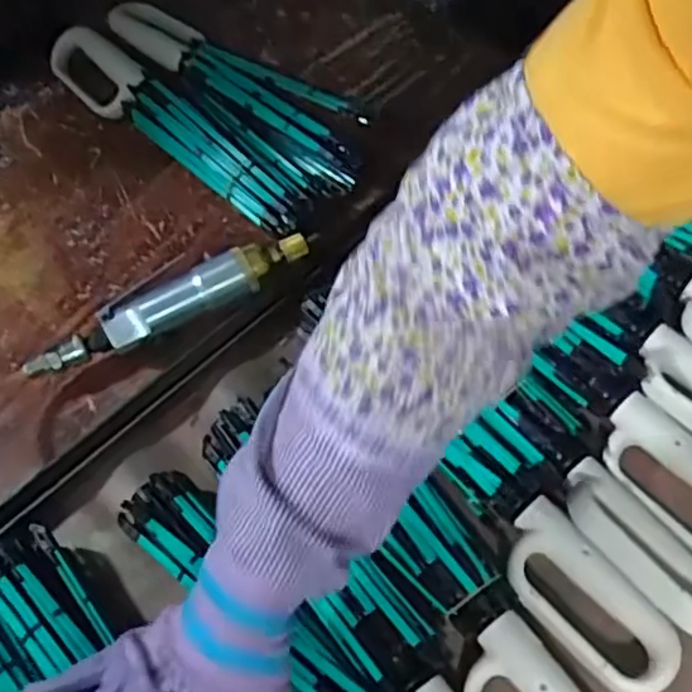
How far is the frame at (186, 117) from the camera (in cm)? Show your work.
Edge pixels: (51, 54), (348, 192)
Actual size parallel to the image plane: about 30.9 cm
Apparent size = sqrt((348 - 51)^2 + (192 - 54)^2) = 327 px
Focal length: about 740 px
Distance = focal length * actual size / apparent size = 740 * 30.9 / 327 = 69.9 cm
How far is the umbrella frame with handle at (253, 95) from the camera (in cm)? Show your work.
Edge pixels: (109, 11), (347, 153)
Actual size parallel to the image plane: about 26.3 cm
Apparent size = sqrt((347 - 109)^2 + (153 - 11)^2) = 277 px
Distance = focal length * actual size / apparent size = 740 * 26.3 / 277 = 70.3 cm
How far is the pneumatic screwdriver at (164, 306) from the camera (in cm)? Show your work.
Edge pixels: (22, 373), (306, 239)
Actual size parallel to the image plane: about 25.3 cm
Apparent size = sqrt((306 - 22)^2 + (373 - 239)^2) = 314 px
Distance = focal length * actual size / apparent size = 740 * 25.3 / 314 = 59.6 cm
